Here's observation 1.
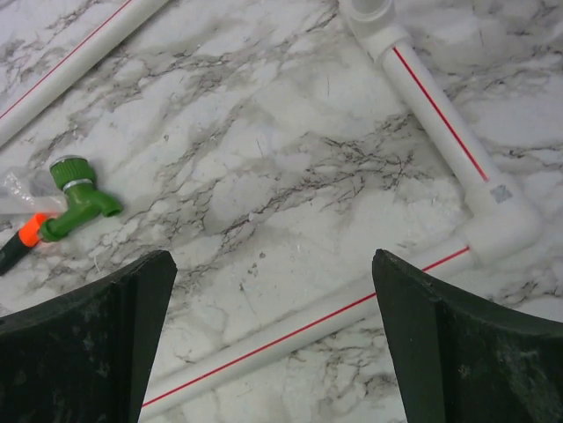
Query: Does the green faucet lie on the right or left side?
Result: left
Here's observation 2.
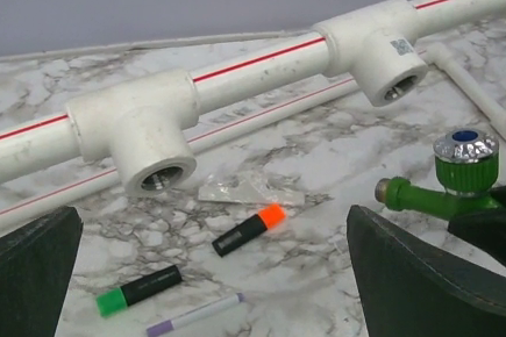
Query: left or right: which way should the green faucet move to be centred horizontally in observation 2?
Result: left
